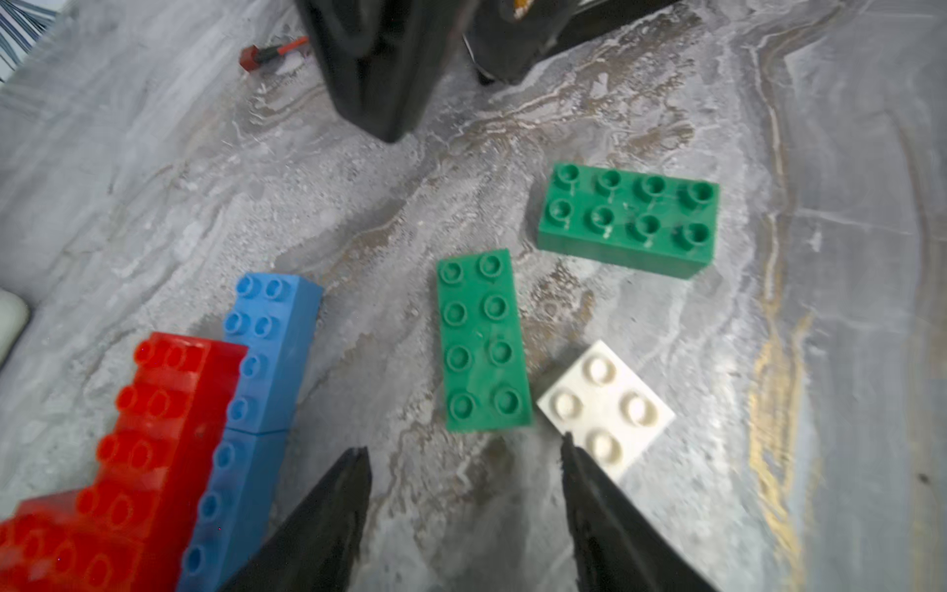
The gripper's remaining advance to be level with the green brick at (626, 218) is 2.4 inches.
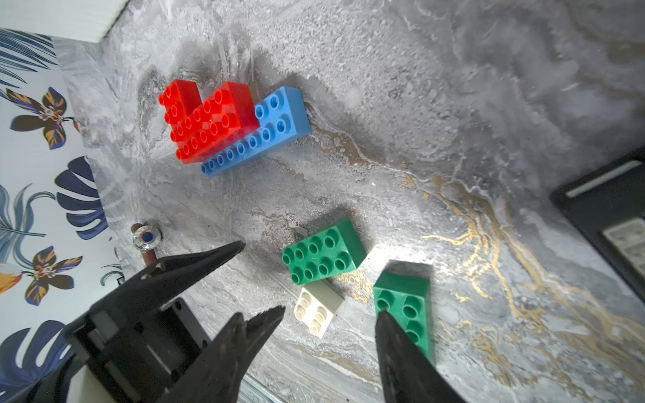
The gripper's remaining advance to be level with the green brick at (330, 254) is 2.3 inches.
